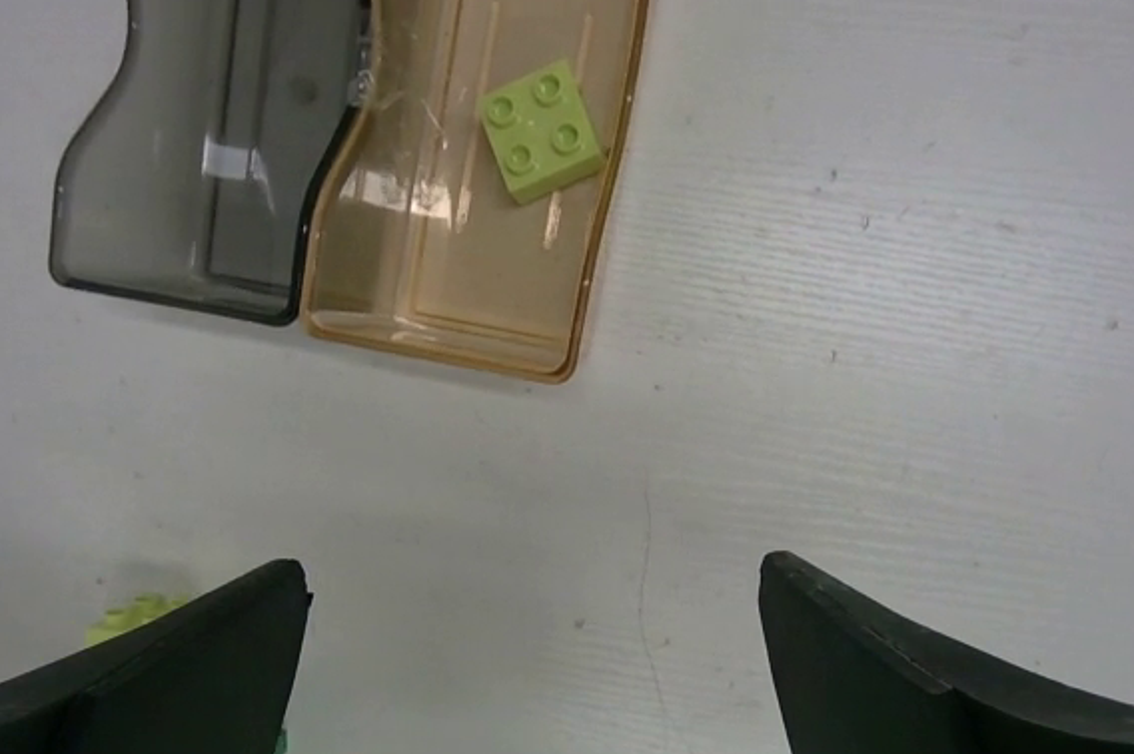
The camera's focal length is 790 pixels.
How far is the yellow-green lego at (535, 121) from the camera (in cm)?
23.8
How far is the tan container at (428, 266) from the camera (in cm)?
25.7
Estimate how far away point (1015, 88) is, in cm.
24.6
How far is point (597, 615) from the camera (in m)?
0.29
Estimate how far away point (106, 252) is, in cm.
24.6
